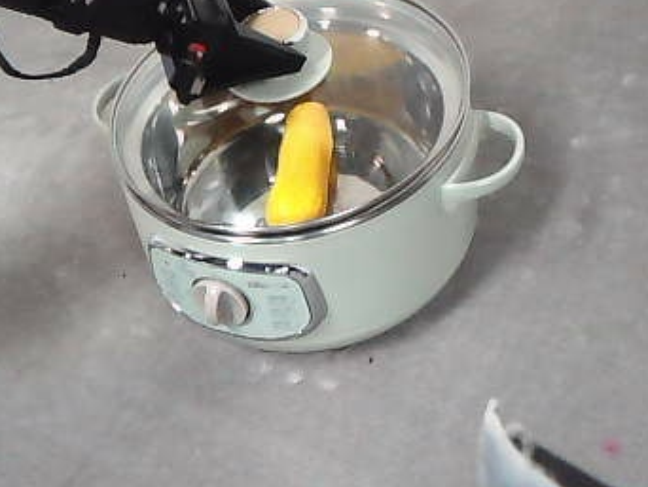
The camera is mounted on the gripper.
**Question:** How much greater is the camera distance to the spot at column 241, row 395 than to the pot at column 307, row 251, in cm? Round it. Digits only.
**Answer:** 8

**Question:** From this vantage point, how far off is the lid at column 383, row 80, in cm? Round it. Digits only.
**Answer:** 61

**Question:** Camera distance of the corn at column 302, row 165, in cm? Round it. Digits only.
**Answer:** 61

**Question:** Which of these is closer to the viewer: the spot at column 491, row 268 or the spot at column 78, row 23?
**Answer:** spot at column 78, row 23

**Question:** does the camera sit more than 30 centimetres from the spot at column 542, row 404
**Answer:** Yes

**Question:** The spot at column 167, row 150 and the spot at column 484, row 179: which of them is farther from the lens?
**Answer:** spot at column 167, row 150

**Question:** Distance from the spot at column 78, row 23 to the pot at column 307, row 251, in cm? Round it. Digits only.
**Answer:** 18

